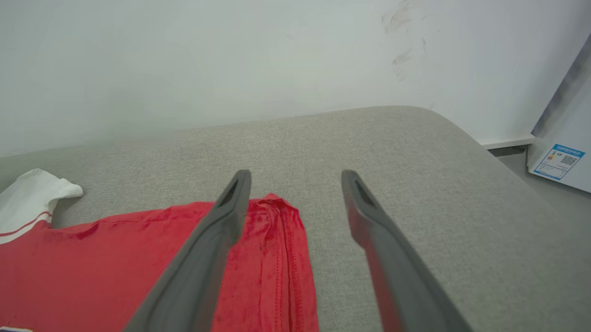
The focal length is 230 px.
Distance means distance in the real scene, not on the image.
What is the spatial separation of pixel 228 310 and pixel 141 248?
10.6 centimetres

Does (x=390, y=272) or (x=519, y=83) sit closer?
(x=390, y=272)

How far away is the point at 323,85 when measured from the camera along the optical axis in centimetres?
56.8

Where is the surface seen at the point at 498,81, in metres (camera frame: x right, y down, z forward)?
(0.543, -0.225, 0.598)

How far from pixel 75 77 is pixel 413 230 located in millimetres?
728

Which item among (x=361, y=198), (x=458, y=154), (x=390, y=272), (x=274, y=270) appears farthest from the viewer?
(x=458, y=154)

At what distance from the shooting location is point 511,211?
0.726 ft

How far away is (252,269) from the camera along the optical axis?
19.0cm

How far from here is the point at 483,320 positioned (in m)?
0.16

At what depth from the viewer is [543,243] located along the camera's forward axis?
0.20 meters

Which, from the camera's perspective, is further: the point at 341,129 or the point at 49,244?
the point at 341,129

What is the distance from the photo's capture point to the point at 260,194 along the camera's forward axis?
25.7 cm

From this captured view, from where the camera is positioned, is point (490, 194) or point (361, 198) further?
point (490, 194)

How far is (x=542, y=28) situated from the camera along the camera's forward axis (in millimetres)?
514

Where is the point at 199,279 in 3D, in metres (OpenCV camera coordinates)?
(-0.026, 0.031, 0.062)

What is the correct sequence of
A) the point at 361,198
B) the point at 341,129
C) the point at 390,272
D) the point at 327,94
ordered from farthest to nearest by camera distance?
the point at 327,94
the point at 341,129
the point at 361,198
the point at 390,272

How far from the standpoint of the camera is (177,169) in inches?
11.94

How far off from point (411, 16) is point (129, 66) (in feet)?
2.07

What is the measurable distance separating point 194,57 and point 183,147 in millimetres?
267

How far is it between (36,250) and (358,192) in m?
0.32

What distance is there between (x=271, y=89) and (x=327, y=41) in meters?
0.17

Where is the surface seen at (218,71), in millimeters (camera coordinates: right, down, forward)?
(-176, -219, 525)

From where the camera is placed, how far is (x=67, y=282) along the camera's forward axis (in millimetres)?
191
